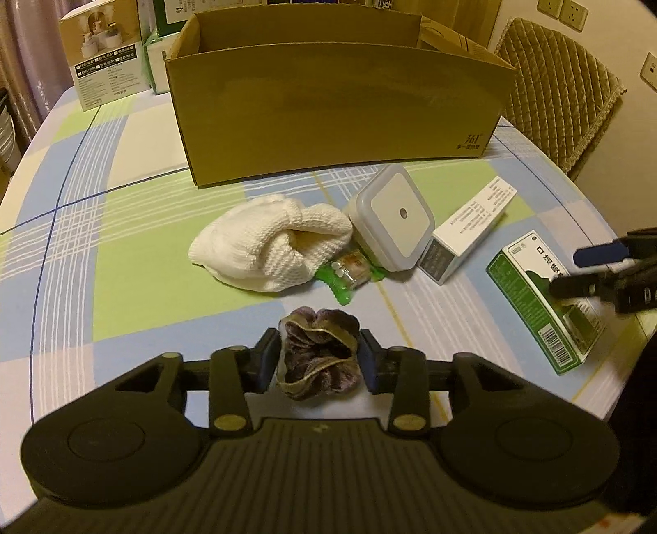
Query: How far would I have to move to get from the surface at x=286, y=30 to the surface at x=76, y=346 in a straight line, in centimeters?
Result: Approximately 42.3 centimeters
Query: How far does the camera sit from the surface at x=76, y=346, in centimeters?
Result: Approximately 16.7 centimeters
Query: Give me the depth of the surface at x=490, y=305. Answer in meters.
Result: Approximately 0.217 meters
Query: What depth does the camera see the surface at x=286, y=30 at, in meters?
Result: Approximately 0.320 meters
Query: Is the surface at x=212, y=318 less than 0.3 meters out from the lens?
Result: Yes
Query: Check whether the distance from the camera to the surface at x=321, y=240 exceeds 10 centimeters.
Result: Yes
